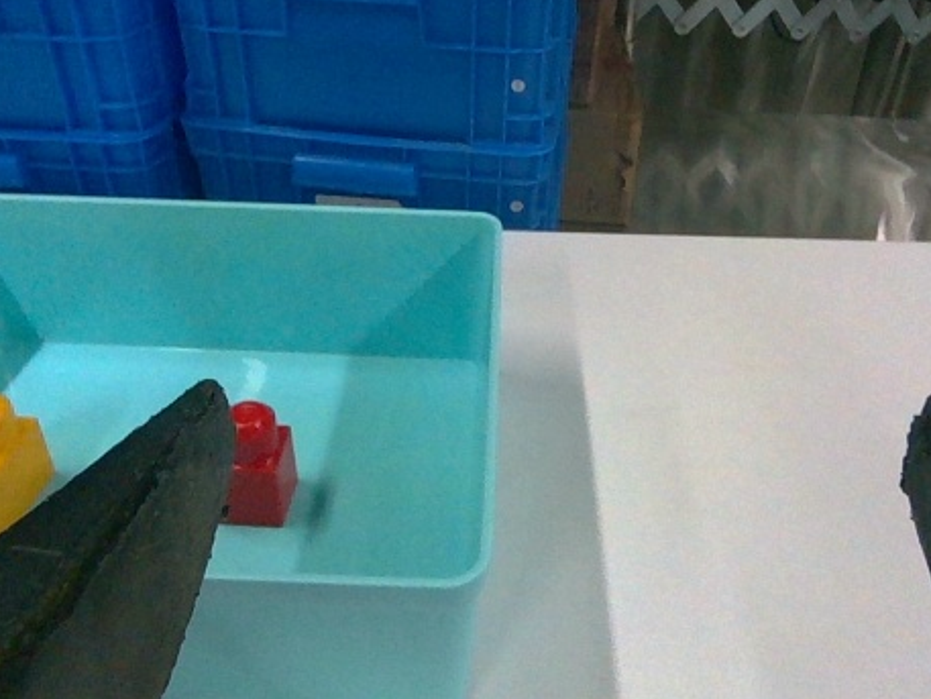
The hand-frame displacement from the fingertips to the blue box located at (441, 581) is 25 mm to the left, 145 mm down and 84 mm forward.
